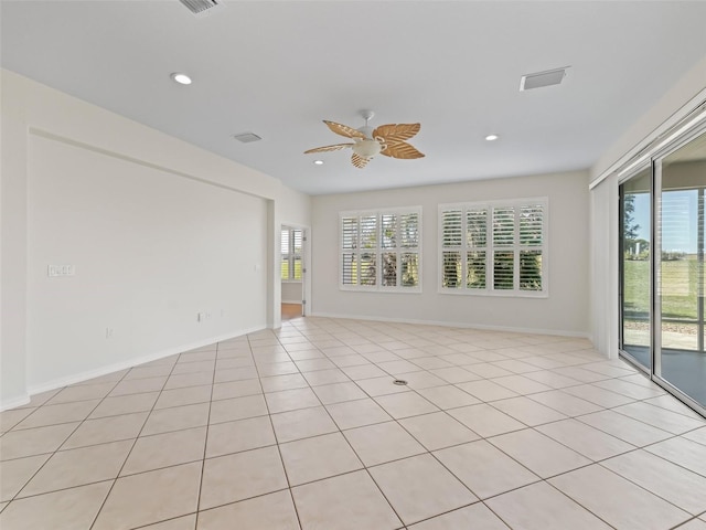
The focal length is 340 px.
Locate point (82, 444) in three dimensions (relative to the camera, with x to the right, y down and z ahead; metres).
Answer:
(-1.82, 1.20, 2.26)

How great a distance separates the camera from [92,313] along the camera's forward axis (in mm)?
3543

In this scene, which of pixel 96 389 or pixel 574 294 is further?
pixel 574 294

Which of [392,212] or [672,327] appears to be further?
[392,212]

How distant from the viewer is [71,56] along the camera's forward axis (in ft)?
8.50

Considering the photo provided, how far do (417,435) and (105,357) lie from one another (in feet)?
11.3

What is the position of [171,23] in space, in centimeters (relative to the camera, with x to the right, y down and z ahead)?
(-120, -159, 221)

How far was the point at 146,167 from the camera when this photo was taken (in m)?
4.12

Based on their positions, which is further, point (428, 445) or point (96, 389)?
point (96, 389)

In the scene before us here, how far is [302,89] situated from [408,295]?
474 cm

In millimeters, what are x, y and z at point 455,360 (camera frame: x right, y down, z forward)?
(1295, 1211, 4266)

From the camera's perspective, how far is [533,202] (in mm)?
5918

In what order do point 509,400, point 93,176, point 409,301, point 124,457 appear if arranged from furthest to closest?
point 409,301, point 93,176, point 509,400, point 124,457

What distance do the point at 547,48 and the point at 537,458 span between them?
9.19ft

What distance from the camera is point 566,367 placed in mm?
4004

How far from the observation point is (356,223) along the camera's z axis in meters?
7.35

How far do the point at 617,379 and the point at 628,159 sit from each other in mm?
2403

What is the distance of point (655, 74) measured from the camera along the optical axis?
2740 mm

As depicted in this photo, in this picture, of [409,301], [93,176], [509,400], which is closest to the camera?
[509,400]

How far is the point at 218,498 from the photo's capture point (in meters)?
1.74

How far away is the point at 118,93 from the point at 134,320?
8.06ft

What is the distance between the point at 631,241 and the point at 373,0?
4153 mm

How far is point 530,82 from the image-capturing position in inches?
113
